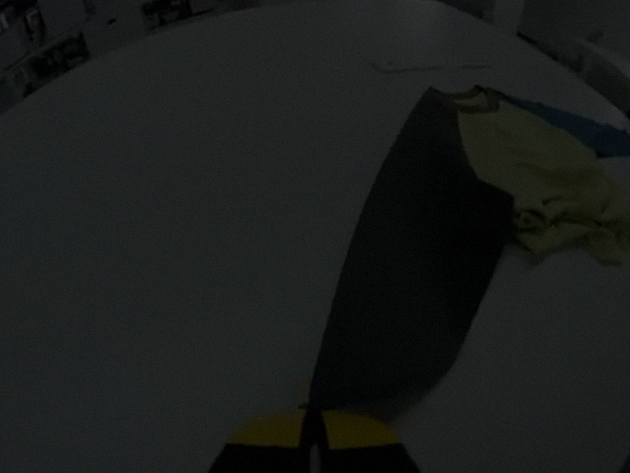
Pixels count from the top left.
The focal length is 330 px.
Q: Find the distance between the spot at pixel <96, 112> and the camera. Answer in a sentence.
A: The camera sees the spot at pixel <96, 112> at a depth of 44.9 cm.
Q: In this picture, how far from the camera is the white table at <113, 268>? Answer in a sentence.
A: The camera sees the white table at <113, 268> at a depth of 25.4 cm.
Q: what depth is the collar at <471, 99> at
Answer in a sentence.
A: The distance from the camera to the collar at <471, 99> is 41.7 cm.
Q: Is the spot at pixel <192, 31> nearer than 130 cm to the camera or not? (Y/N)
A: Y
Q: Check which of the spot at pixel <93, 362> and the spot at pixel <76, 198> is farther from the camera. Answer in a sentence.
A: Between the spot at pixel <93, 362> and the spot at pixel <76, 198>, the greater distance from the camera belongs to the spot at pixel <76, 198>.
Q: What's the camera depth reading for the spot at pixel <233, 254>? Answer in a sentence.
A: By my estimate, the spot at pixel <233, 254> is 25.9 cm from the camera.
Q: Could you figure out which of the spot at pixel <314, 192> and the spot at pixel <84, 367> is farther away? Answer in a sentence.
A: Given the spot at pixel <314, 192> and the spot at pixel <84, 367>, the farther one from the lens is the spot at pixel <314, 192>.
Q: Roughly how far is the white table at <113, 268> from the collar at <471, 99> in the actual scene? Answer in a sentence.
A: The white table at <113, 268> and the collar at <471, 99> are 50.3 cm apart.
